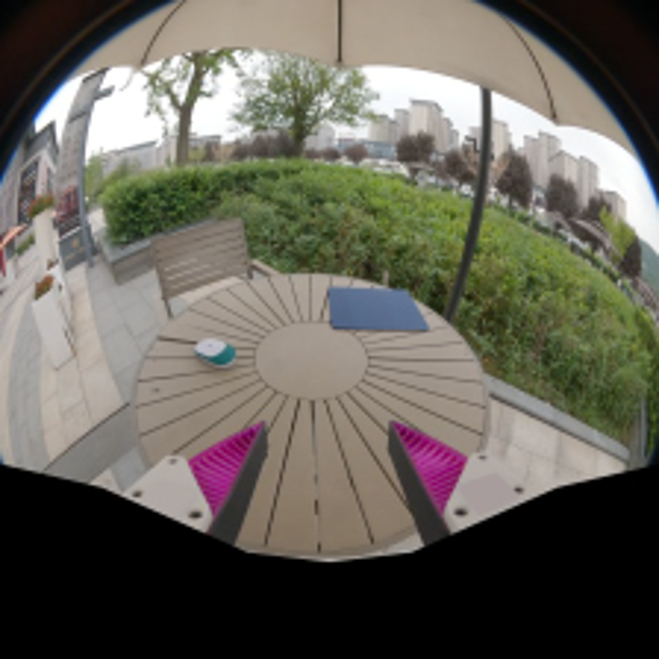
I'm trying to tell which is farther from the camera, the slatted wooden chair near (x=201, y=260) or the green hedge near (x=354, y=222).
the green hedge
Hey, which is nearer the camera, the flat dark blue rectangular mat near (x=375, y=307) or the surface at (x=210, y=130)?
the flat dark blue rectangular mat near (x=375, y=307)
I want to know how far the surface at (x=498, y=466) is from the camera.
8.2 cm
